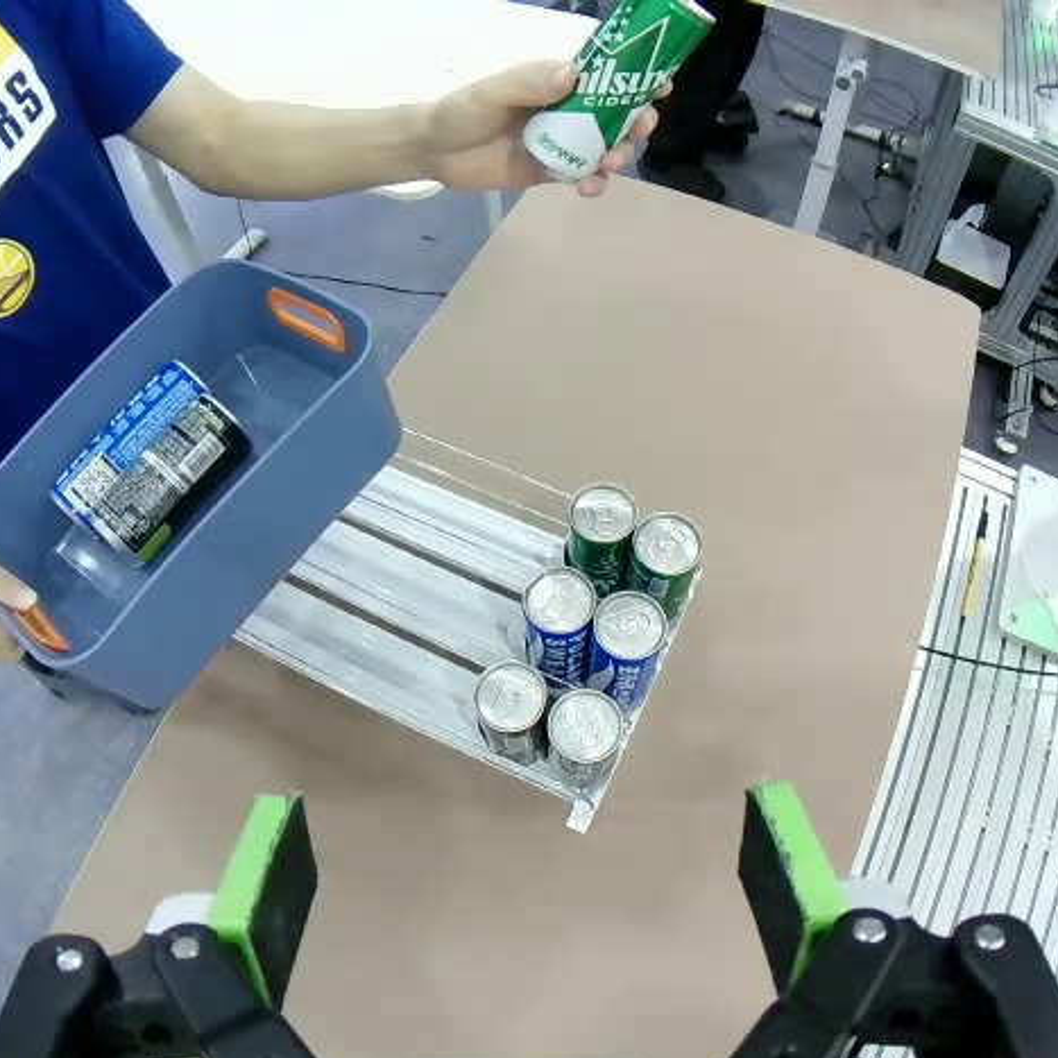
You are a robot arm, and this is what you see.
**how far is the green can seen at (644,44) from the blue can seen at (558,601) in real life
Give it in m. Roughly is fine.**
Approx. 0.37 m.

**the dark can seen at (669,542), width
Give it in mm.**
Approx. 48 mm.

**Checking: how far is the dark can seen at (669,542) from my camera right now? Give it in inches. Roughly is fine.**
Approx. 23 in.

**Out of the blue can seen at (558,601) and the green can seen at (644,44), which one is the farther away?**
The blue can.

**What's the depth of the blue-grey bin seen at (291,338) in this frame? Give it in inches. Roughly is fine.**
Approx. 23 in.

